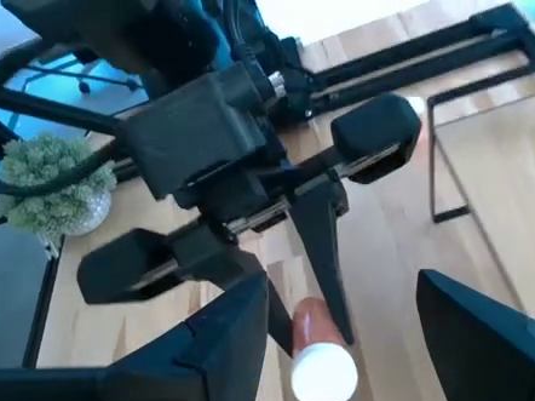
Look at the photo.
On the wrist cam picture, the orange bottle located at [323, 376] is away from where the fingers aim, vertically, by 2 inches down.
The picture puts the orange bottle located at [323, 376] at a depth of 6 inches.
